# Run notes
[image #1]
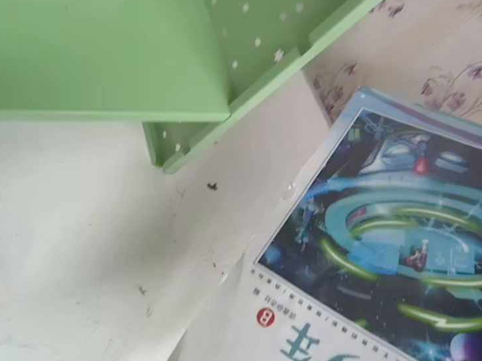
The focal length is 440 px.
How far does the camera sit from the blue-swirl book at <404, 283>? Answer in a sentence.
Measured from the camera, the blue-swirl book at <404, 283> is 274 mm away.
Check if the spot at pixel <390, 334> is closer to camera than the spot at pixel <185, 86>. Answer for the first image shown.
Yes
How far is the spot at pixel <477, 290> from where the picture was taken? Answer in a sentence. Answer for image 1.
The estimated depth of the spot at pixel <477, 290> from the camera is 269 mm.
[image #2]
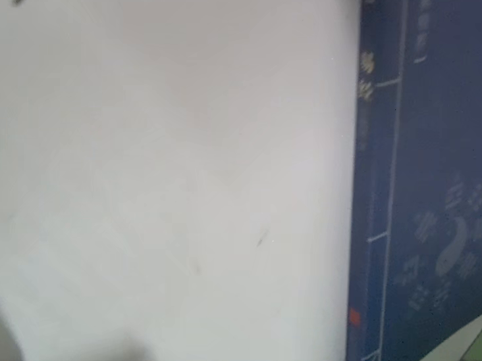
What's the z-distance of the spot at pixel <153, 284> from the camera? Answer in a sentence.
From where the picture was taken, the spot at pixel <153, 284> is about 115 mm away.
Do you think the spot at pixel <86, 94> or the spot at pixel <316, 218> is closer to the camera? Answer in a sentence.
Measured from the camera, the closer of the spot at pixel <86, 94> and the spot at pixel <316, 218> is the spot at pixel <86, 94>.
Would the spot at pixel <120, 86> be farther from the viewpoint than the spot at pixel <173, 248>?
No
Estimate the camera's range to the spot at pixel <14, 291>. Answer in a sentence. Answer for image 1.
The distance from the camera to the spot at pixel <14, 291> is 332 mm.
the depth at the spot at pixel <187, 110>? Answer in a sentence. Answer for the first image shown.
Along the camera's viewing axis, the spot at pixel <187, 110> is 321 mm out.
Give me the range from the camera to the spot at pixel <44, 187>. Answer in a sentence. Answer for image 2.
Relative to the camera, the spot at pixel <44, 187> sits at a depth of 91 mm.
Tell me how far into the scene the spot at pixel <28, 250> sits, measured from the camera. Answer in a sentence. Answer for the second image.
The scene depth at the spot at pixel <28, 250> is 93 mm.
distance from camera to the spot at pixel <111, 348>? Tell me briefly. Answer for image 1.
The depth of the spot at pixel <111, 348> is 357 mm.
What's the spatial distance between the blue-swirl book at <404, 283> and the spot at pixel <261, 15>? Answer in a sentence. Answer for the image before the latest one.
The distance of the blue-swirl book at <404, 283> from the spot at pixel <261, 15> is about 201 mm.
